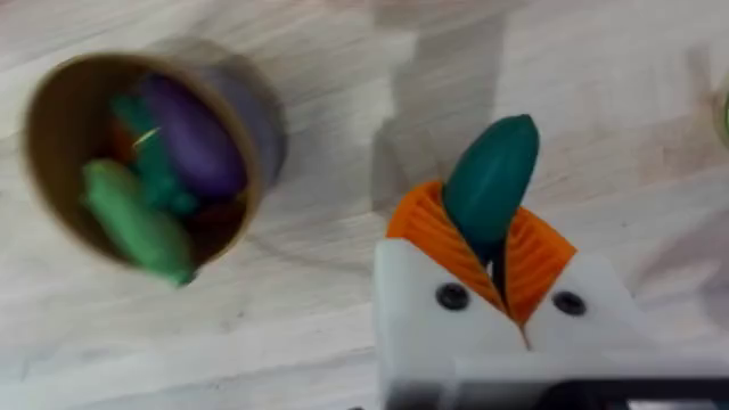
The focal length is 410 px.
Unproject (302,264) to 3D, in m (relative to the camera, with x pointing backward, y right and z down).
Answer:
(-0.364, -0.052, 0.049)

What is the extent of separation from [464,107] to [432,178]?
6.0cm

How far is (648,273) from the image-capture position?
1.129 ft

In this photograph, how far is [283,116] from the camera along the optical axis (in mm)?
335

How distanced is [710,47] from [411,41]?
214 millimetres

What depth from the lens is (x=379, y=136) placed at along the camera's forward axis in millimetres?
333

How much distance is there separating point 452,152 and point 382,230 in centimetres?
8.7

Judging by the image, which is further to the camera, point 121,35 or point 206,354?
point 206,354

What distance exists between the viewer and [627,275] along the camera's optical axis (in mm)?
346

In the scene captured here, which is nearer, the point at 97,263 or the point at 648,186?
the point at 648,186

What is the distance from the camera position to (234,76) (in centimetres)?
32.9

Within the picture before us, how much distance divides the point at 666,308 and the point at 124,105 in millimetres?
451

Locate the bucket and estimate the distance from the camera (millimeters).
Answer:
(261, 136), 285 millimeters

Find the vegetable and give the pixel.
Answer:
[491, 181]

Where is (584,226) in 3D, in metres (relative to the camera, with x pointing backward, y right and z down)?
(-0.338, 0.182, 0.014)

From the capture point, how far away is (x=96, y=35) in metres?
0.329

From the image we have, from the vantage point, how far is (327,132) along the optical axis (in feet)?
1.101

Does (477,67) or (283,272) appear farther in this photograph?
(283,272)

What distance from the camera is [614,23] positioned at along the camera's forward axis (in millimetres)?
300
